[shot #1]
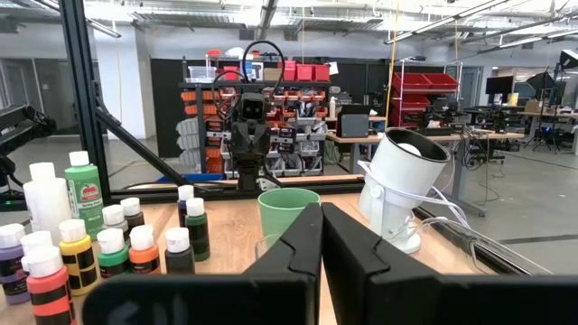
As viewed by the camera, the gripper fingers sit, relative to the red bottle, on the right.
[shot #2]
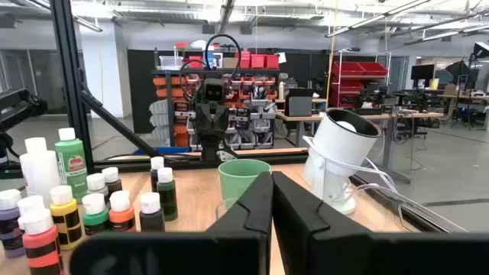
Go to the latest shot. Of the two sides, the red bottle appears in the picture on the left.
